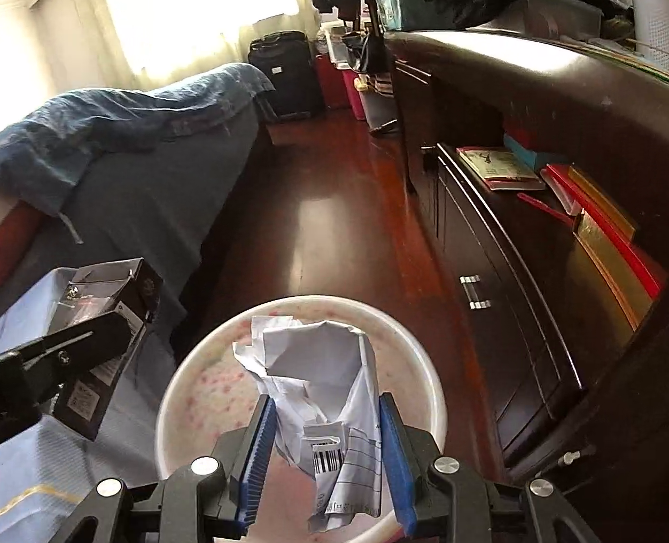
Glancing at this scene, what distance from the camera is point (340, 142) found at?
1.814 m

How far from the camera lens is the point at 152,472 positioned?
0.253 metres

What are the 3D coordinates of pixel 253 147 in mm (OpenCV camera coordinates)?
(-414, -658, 1588)

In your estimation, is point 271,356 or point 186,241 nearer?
point 271,356

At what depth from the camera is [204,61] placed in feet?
7.373

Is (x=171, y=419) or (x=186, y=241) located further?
(x=186, y=241)

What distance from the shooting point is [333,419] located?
0.113m

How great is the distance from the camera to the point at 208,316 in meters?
0.928

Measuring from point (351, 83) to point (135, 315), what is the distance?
220.8 cm

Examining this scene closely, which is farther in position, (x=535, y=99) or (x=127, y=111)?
(x=127, y=111)

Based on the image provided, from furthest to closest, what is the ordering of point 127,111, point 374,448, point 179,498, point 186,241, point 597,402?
point 186,241, point 127,111, point 597,402, point 374,448, point 179,498

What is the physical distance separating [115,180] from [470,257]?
73.3 cm

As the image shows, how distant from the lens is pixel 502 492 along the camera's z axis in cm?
6.3

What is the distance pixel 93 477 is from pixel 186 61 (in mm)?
3089

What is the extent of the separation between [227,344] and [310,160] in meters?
1.545

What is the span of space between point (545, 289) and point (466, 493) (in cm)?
35.0

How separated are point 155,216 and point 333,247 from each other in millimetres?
570

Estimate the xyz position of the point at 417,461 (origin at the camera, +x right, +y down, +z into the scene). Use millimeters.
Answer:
(22, 49, 74)

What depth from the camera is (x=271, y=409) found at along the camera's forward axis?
10.3 cm

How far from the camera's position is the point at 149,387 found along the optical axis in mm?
478

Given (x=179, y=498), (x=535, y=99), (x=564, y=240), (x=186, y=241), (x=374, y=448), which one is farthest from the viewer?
(x=186, y=241)

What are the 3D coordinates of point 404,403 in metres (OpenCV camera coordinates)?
(0.057, 0.104, 0.241)

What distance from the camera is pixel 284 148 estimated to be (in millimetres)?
1905
